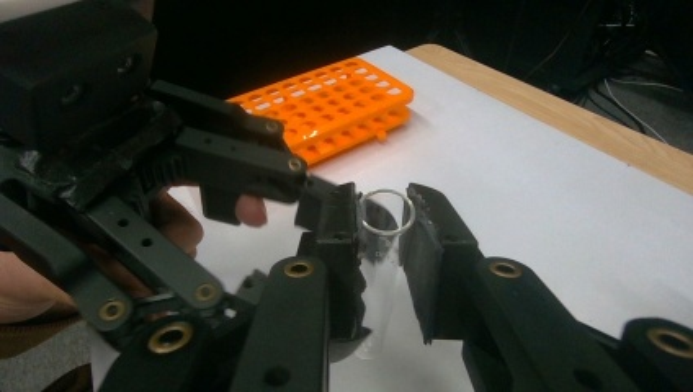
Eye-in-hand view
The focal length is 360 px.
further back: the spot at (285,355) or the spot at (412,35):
The spot at (412,35)
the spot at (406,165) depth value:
15.1 inches
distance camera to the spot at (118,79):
4.8 inches
